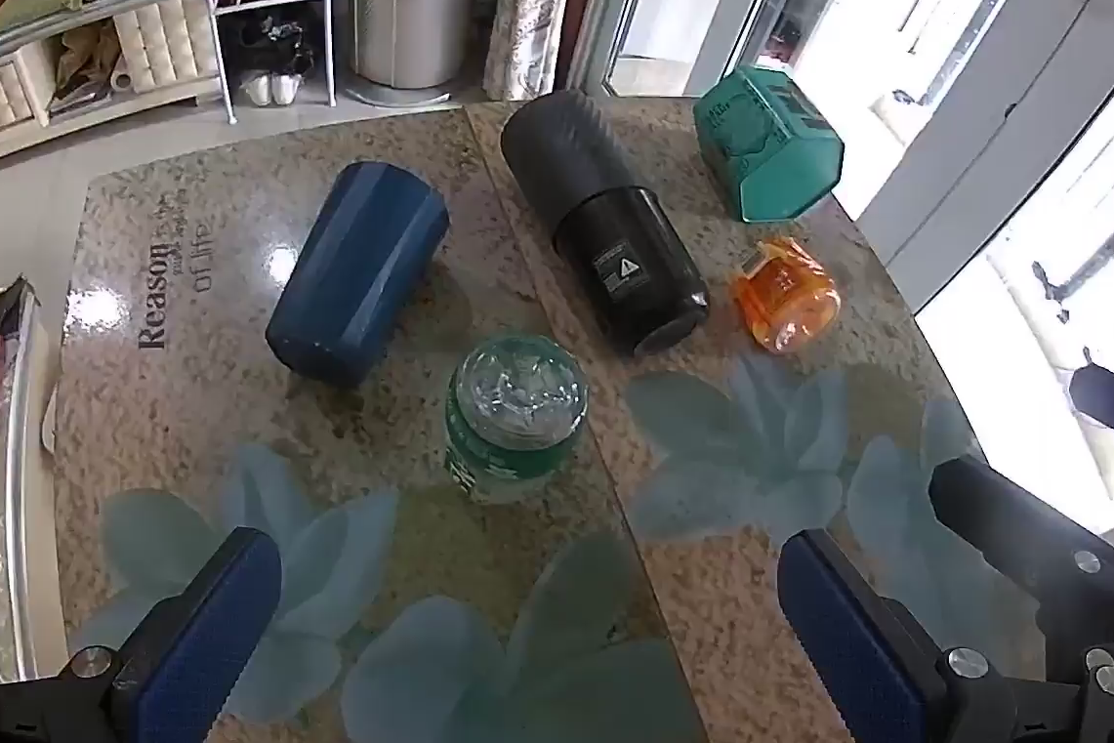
The side of the image the dark blue faceted cup seen at (357, 272) must move toward to reach the small orange jar seen at (785, 291) is the right.
The vertical direction in the picture that takes the green label seen at (511, 465) to the dark blue faceted cup seen at (357, 272) is up.
Moving the dark blue faceted cup seen at (357, 272) over to the teal hexagonal box seen at (764, 156) requires a horizontal shift in the frame to the right.
The position of the black cylindrical flask seen at (608, 227), relative to the dark blue faceted cup seen at (357, 272) in the camera's left/right, up/down and forward/back directions, is 135 mm to the right, 30 mm up and 34 mm forward.
Toward the dark blue faceted cup seen at (357, 272), the teal hexagonal box seen at (764, 156) must move in the image in this vertical direction: down.
In image terms, the vertical direction the green label seen at (511, 465) must move to reach the small orange jar seen at (785, 291) is up.
In this photo, the way the green label seen at (511, 465) must go, left or right, to reach the teal hexagonal box seen at (764, 156) is right.
